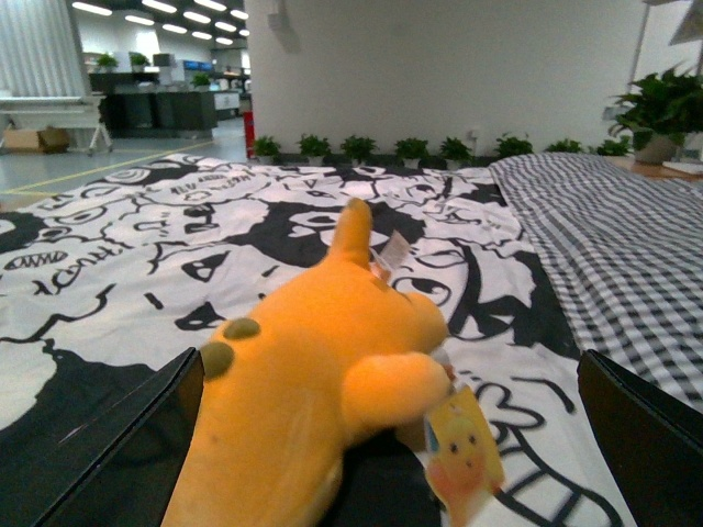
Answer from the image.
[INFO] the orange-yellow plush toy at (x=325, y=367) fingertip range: 164 millimetres
